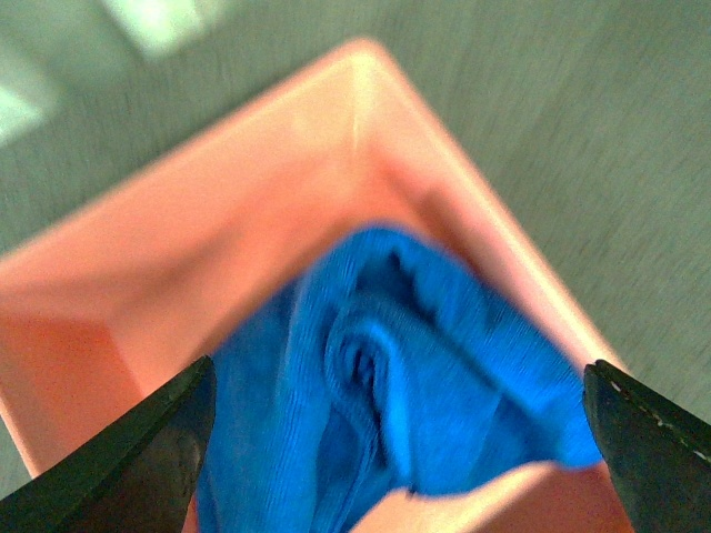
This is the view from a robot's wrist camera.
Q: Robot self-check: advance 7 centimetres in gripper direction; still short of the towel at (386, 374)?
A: Yes
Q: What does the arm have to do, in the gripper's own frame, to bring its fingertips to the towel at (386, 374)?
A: 0.7 centimetres to the right, then 8.7 centimetres down, then 9.1 centimetres forward
